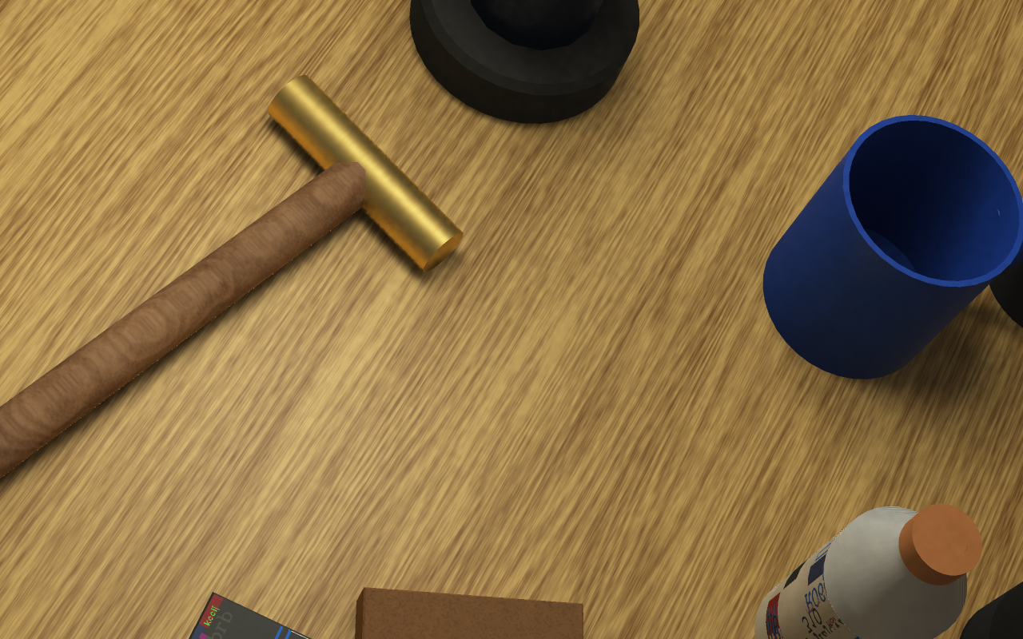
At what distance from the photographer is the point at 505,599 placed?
2.676ft

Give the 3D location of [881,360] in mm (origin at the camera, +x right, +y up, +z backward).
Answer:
(181, -20, -914)

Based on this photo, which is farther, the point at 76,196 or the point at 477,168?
the point at 477,168

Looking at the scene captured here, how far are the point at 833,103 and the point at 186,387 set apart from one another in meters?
0.386

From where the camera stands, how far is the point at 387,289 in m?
0.893

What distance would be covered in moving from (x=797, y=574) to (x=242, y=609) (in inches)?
11.71

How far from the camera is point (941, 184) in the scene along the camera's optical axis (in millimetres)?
915

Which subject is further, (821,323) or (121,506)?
(821,323)

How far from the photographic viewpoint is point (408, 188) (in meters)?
0.890

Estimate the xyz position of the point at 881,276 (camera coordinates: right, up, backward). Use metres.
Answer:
(0.168, 0.019, -0.849)

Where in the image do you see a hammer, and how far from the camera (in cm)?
[238, 267], 85.2 cm

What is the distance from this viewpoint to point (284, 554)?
2.704 ft

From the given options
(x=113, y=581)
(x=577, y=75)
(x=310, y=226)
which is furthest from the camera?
(x=577, y=75)

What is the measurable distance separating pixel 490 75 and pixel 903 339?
0.781 ft

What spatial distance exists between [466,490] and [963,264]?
0.894 feet

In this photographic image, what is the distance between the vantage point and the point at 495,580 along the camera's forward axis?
0.842m

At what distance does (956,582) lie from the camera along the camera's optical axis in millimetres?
760

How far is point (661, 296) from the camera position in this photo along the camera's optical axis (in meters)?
0.927
